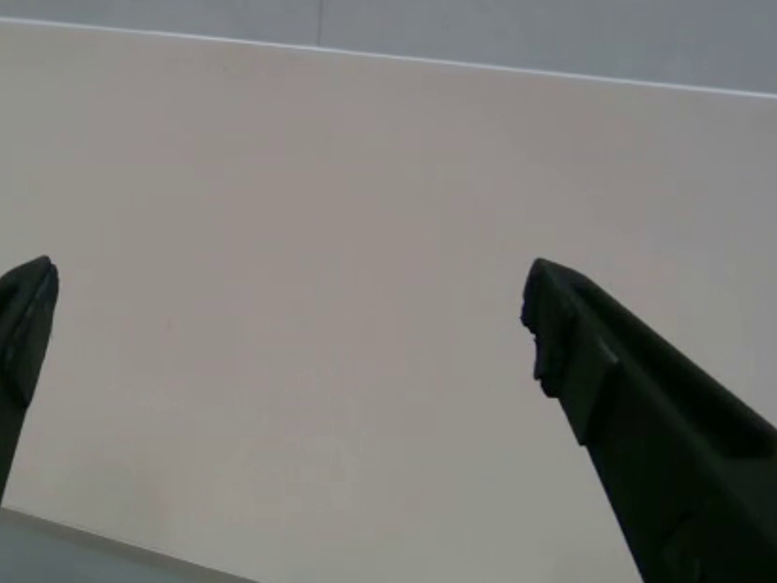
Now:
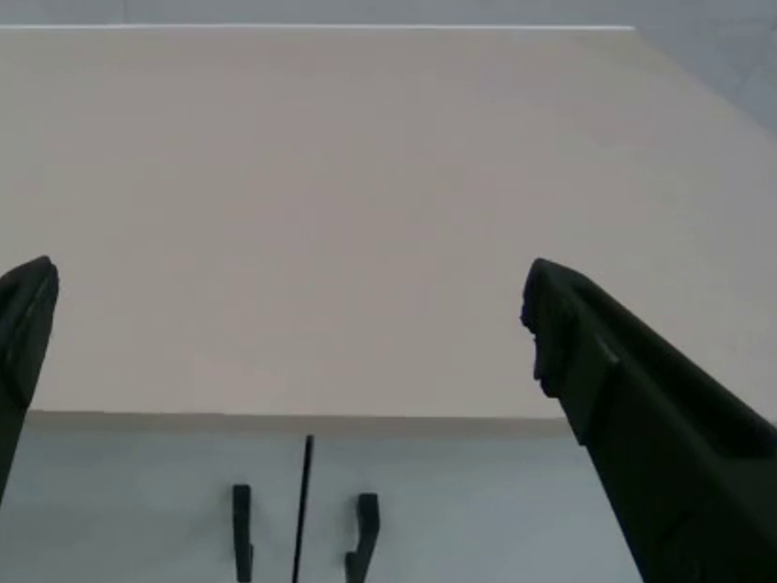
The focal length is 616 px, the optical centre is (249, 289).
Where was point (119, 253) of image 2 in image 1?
[282, 356]
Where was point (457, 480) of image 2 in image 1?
out of view
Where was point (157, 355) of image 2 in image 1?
[319, 514]
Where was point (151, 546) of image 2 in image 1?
out of view
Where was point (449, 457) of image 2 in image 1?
out of view
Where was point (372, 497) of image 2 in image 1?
out of view
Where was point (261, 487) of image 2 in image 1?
out of view
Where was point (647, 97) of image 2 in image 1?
out of view
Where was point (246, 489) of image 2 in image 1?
out of view
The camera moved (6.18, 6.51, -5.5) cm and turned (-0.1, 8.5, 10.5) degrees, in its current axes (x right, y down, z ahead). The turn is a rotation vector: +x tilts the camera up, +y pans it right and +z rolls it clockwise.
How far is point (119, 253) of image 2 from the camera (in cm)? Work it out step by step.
In image 1: (282, 356)
Lens distortion: small
Corrected for the turn = (282, 356) rotated by (0.1, -8.5, -10.5) degrees = (203, 356)
Shift in y = 356 - 253 = 103 px
Pixels from centre = 356 - 289 = 67 px
Depth = (focal length · move down - pixels from centre · move ahead) / shift = (616 · 6.51 - 67 · (-5.5)) / 103 = (4010.16 - (-368.5)) / 103 = 4378.66 / 103 = 42.5 cm
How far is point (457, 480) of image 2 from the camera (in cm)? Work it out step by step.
In image 1: out of view, so can't triangulate
Estimated depth ≈ 37.0 cm
